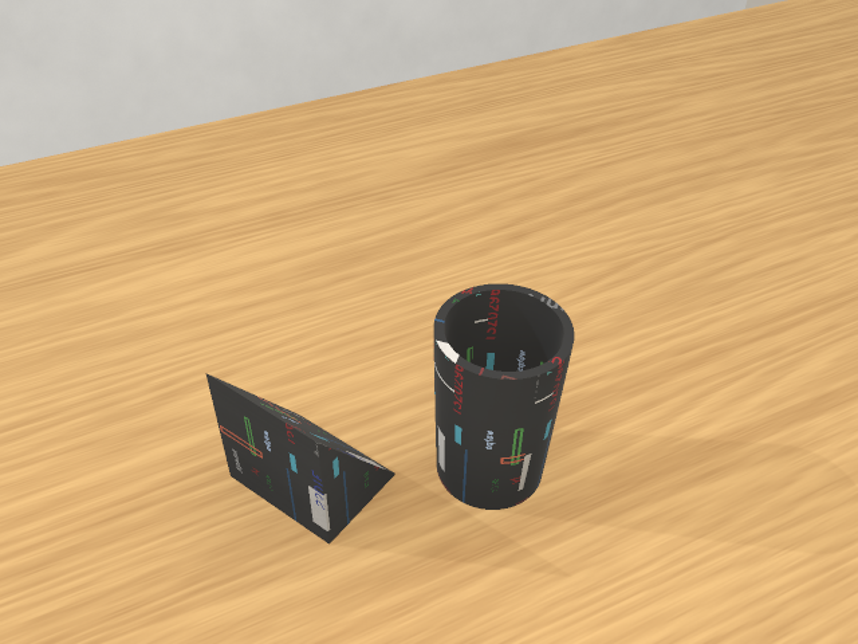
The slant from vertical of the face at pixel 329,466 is 0 deg.
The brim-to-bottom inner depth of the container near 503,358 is 5.9 centimeters.
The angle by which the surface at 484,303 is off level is 88 deg.
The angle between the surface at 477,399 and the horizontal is 88 deg.
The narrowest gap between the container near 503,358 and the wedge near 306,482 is 1.4 centimeters.
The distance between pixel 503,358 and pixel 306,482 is 7.5 centimeters.
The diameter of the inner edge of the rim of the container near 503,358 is 3.5 centimeters.
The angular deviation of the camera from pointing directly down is 48 deg.
